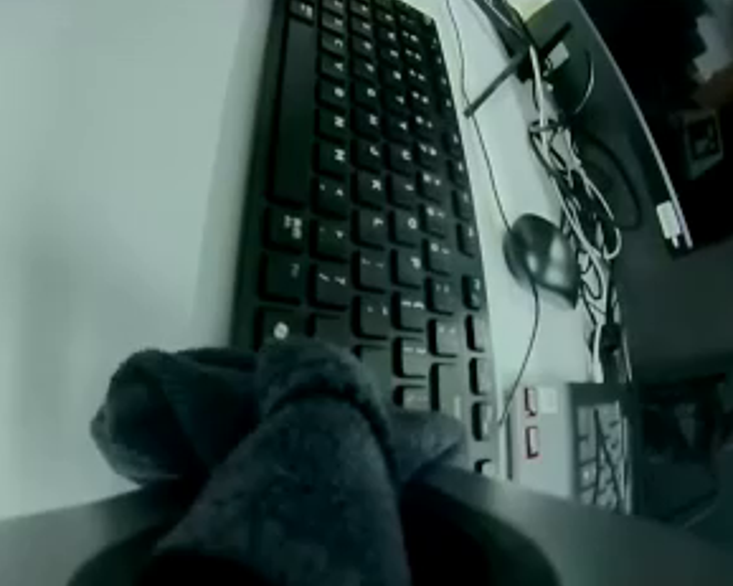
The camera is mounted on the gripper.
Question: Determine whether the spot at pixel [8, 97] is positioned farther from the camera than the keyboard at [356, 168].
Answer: No.

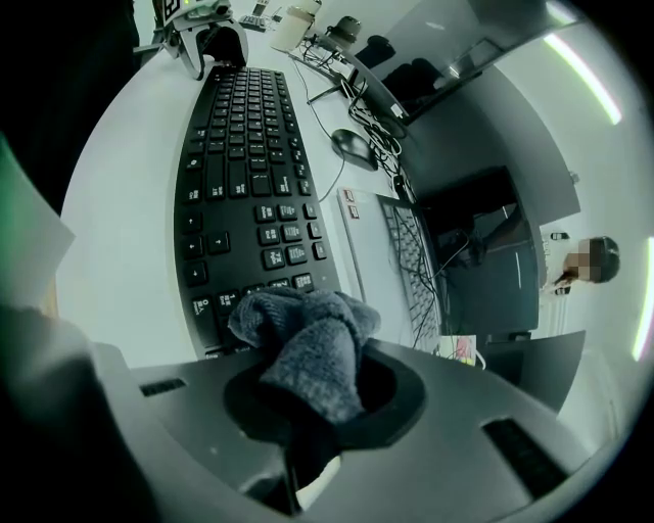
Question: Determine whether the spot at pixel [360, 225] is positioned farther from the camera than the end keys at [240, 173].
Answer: Yes.

